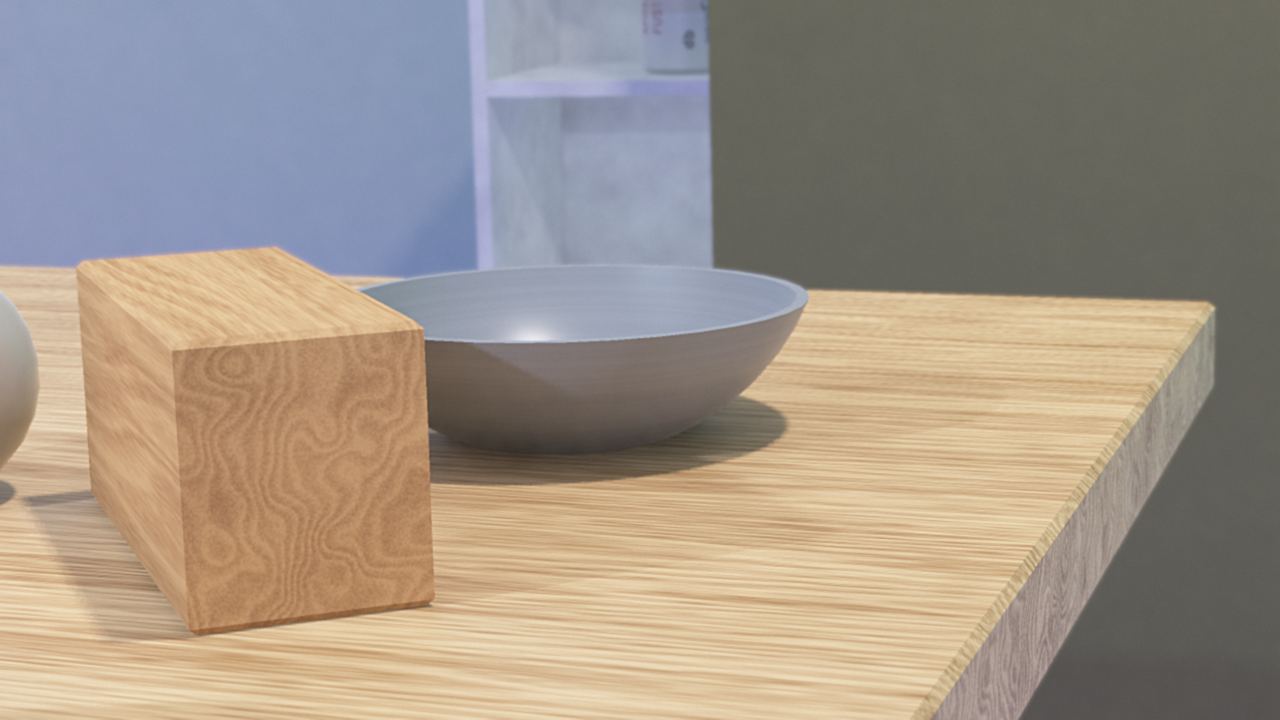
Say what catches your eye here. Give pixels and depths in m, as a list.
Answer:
- block [258,436]: 0.436 m

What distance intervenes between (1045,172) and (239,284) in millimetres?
1132

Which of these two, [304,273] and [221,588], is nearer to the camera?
[221,588]

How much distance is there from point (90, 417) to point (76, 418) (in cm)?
10.5

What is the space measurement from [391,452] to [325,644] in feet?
0.13

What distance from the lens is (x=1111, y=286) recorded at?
5.134 feet

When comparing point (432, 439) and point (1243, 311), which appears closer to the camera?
point (432, 439)

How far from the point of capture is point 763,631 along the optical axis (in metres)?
0.43

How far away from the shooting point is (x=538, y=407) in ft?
1.82

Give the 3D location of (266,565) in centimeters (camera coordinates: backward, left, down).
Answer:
(-44.0, 6.9, 3.8)

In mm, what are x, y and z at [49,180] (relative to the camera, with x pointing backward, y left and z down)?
(-2914, 723, -220)

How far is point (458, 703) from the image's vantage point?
0.40 meters

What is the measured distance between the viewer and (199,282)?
49.9cm

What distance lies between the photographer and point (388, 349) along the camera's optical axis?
0.44m

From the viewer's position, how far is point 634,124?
2395mm

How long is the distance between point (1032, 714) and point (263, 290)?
4.033ft

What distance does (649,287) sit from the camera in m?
0.65

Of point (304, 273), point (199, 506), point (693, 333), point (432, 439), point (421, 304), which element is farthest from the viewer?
point (421, 304)
